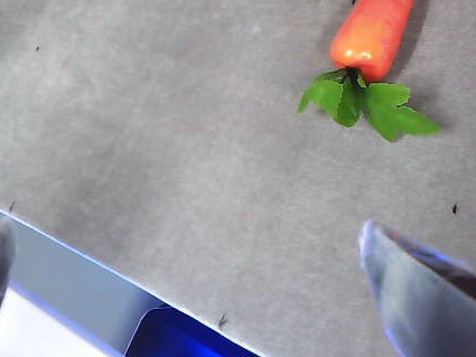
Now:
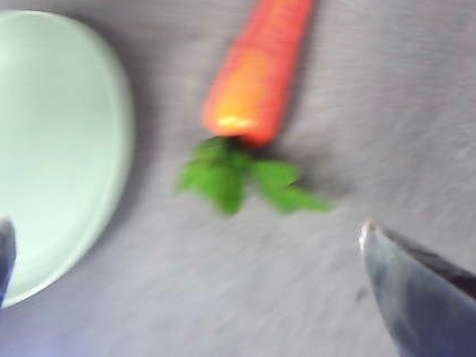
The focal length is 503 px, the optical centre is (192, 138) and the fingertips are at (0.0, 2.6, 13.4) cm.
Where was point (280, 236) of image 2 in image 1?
[386, 158]
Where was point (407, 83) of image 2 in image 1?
out of view
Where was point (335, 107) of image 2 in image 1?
[443, 57]
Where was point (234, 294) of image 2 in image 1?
[339, 202]
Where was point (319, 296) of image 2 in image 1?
[417, 207]
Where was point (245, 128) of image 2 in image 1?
[366, 60]
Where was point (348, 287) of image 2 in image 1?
[443, 202]
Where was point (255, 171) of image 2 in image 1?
[372, 95]
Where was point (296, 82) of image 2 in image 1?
[409, 35]
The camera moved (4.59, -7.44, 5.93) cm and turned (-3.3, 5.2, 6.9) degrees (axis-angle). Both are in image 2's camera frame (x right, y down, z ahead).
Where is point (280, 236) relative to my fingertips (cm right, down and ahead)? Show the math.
Match in image 1: (386, 158)
Lens distortion: small
Corrected for the turn = (386, 158) rotated by (3.3, -5.2, -6.9) degrees = (335, 109)
Parallax in y = 109 - 236 = -127 px
Pixels from centre = 109 - 138 = -29 px
Depth = (focal length * move down - pixels from centre * move ahead) / parallax = (503 * (-7.44) - (-29) * 5.93) / (-127) = (-3742.32 - (-171.97)) / (-127) = -3570.35 / (-127) = 28.1 cm
Right of the camera = (x - centre x) * depth / focal length = (280 - 192) * 28.1 / 503 = 4.9 cm
Down from the camera = (y - centre y) * depth / focal length = (236 - 138) * 28.1 / 503 = 5.5 cm
Offset = (right, down, depth) - fingertips = (4.9, 5.5, 28.1) - (0.0, 2.6, 13.4) = (4.9, 2.9, 14.7) cm
Would the fingertips close on that exact spot? no
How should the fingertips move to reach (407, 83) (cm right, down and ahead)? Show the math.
Match in image 1: out of view, so can't triangulate
Depth by eye ~ 27.8 cm
Right of the camera = (x - centre x) * depth / focal length = (407 - 192) * 27.8 / 503 = 11.9 cm
Down from the camera = (y - centre y) * depth / focal length = (83 - 138) * 27.8 / 503 = -3.0 cm
Offset = (right, down, depth) - fingertips = (11.9, -3.0, 27.8) - (0.0, 2.6, 13.4) = (11.9, -5.6, 14.4) cm
Would the fingertips close on that exact spot? no
